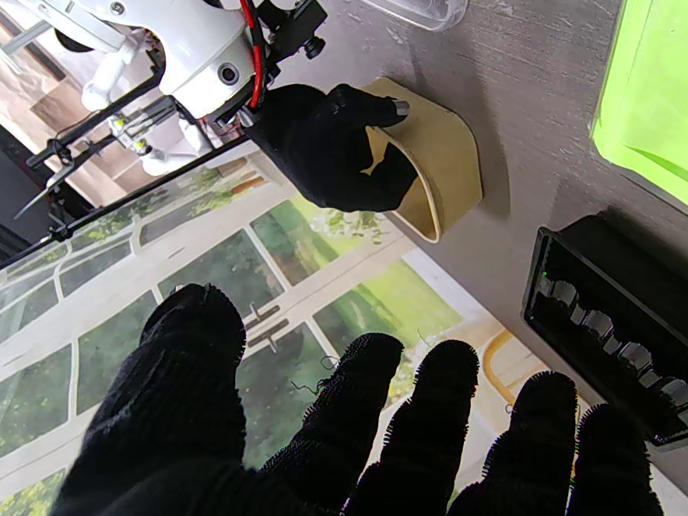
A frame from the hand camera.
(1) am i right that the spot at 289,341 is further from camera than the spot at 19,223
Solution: no
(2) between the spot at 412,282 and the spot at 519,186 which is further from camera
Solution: spot at 412,282
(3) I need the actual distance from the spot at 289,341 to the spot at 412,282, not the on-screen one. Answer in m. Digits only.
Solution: 0.202
